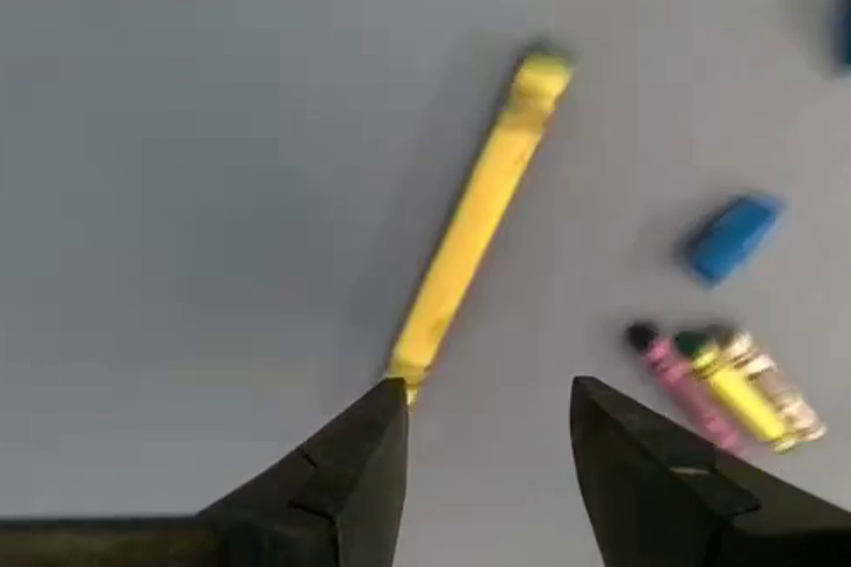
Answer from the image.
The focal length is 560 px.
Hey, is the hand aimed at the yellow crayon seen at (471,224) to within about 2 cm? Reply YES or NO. NO
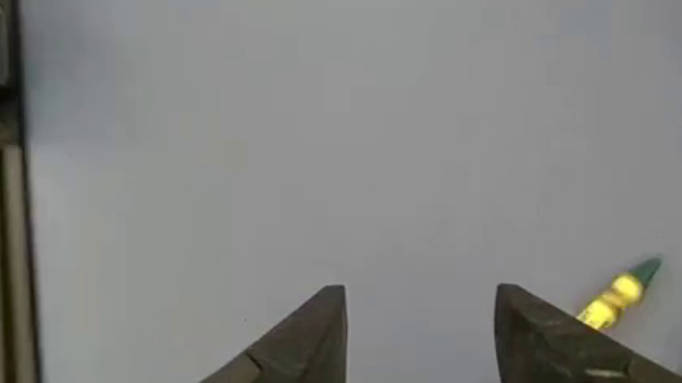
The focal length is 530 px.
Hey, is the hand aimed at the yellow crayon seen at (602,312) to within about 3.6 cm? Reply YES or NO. NO
